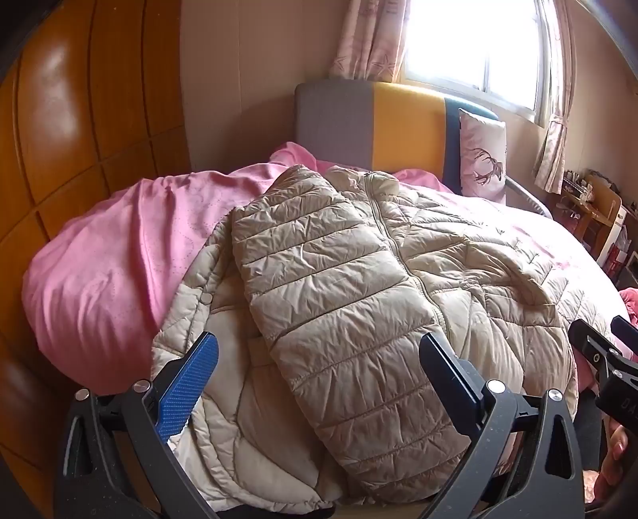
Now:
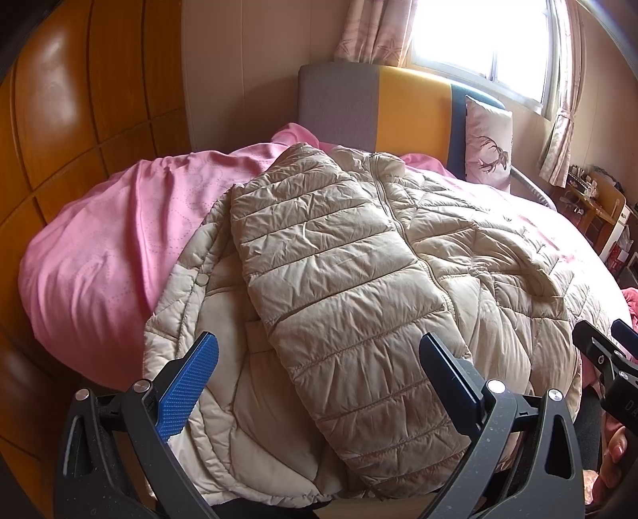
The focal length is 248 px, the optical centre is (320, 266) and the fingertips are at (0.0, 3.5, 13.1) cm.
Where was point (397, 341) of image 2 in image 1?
[389, 353]
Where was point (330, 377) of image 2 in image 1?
[328, 388]
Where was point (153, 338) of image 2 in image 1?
[160, 353]
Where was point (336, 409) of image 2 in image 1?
[333, 417]
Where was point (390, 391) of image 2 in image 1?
[384, 399]
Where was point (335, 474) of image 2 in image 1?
[335, 481]
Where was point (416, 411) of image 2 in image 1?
[410, 418]
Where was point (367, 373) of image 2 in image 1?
[362, 383]
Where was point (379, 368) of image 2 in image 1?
[373, 379]
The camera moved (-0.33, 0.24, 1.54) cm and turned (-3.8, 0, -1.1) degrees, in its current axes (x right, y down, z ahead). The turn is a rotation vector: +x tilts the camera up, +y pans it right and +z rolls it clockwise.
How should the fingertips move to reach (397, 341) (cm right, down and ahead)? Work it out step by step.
Match in image 1: (389, 353)
Lens distortion: small
Corrected for the turn = (389, 353) rotated by (3.8, 0, 1.1) degrees = (386, 336)
Disparity in x = 386 - 397 = -11 px
Pixels from centre = 386 - 320 = 66 px
Depth = (focal length * move right - pixels from centre * move ahead) / disparity = (248 * (-0.33) - 66 * 1.54) / (-11) = (-81.84 - 101.64) / (-11) = -183.48 / (-11) = 16.7 cm
Right of the camera ≈ 5.6 cm
Down from the camera ≈ 5.4 cm
Offset = (right, down, depth) - fingertips = (5.6, 5.4, 16.7) - (0.0, 3.5, 13.1) = (5.6, 1.9, 3.6) cm
Would closing now pinch that exact spot? no
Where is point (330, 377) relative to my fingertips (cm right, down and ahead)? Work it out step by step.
Match in image 1: (328, 388)
Lens distortion: small
Corrected for the turn = (328, 388) rotated by (3.8, 0, 1.1) degrees = (326, 368)
Disparity in y = 368 - 377 = -9 px, too small to triangulate
Depth by eye ≈ 17.1 cm
Right of the camera ≈ 0.8 cm
Down from the camera ≈ 8.3 cm
Offset = (right, down, depth) - fingertips = (0.8, 8.3, 17.1) - (0.0, 3.5, 13.1) = (0.8, 4.8, 4.0) cm
Would closing now pinch that exact spot? no
